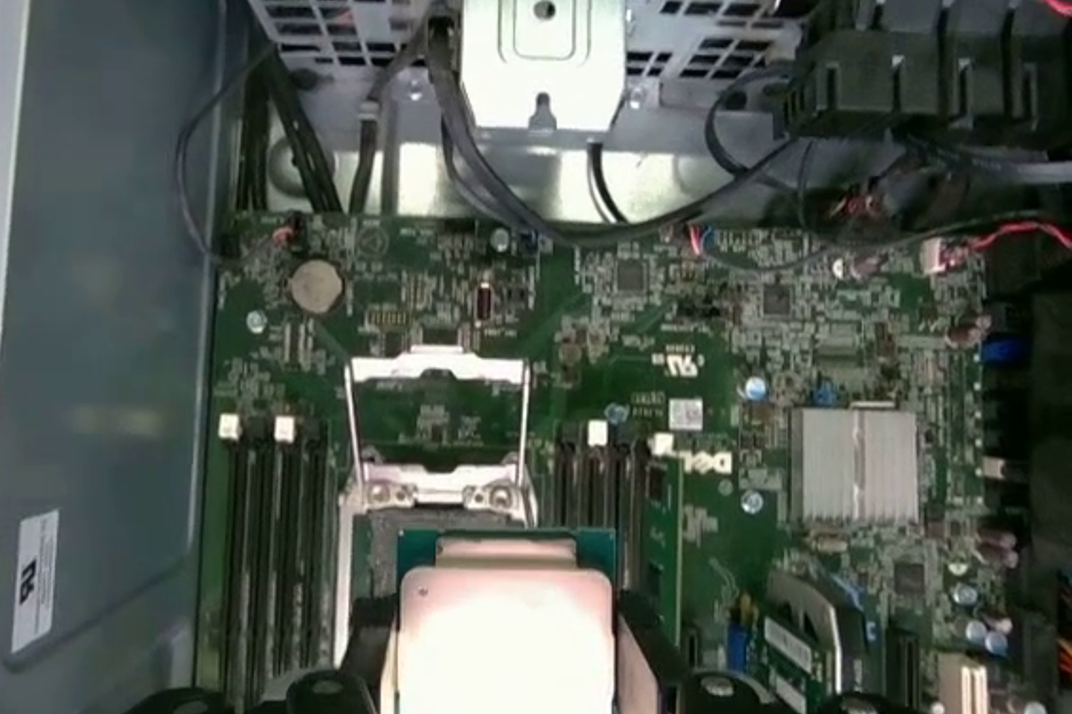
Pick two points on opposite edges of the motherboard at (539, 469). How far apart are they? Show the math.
True size: about 29.9 cm
Edge pixels: (208, 451), (982, 493)
Size in pixels = sqrt((982 - 208)^2 + (493 - 451)^2) = 775 px
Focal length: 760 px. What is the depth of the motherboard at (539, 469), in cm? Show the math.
Depth = focal length * true size / size in pixels = 760 * 29.9 / 775 = 29.3 cm
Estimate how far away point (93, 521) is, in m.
0.205
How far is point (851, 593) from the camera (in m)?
0.285
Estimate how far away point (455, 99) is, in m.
0.229
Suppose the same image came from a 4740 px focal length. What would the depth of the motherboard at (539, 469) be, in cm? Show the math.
Depth = focal length * true size / size in pixels = 4740 * 29.9 / 775 = 182.9 cm
